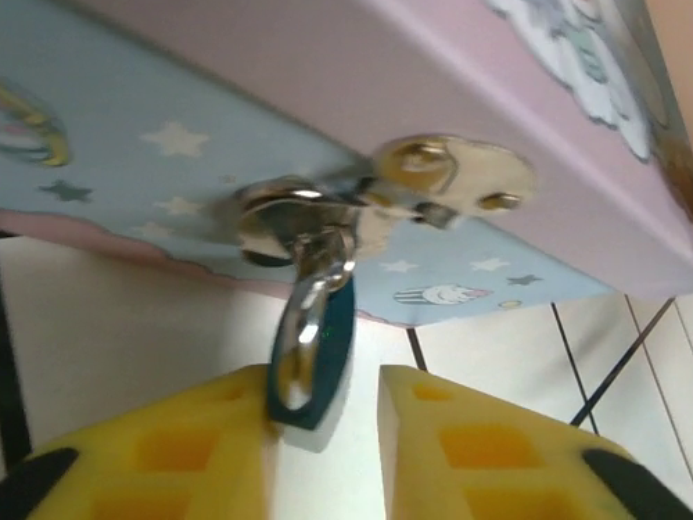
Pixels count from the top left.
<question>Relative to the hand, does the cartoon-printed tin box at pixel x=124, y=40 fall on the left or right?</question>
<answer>Left</answer>
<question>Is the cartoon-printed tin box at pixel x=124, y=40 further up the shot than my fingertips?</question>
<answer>Yes</answer>
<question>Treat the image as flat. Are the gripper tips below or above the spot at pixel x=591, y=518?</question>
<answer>Above</answer>
